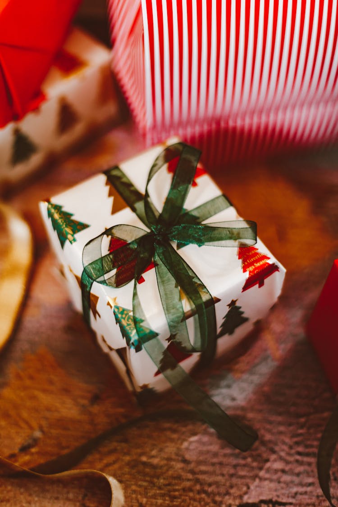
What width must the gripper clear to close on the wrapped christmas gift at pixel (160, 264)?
Roughly 83 millimetres
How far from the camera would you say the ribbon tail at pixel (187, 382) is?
Roughly 296 millimetres
